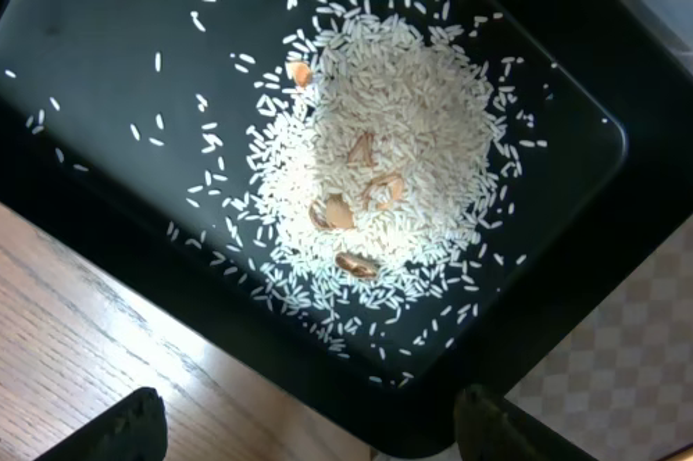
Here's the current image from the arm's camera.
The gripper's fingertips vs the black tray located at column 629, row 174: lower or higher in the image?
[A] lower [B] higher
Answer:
A
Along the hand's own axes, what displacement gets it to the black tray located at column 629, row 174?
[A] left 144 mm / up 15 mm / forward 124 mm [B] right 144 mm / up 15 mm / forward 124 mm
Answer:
B
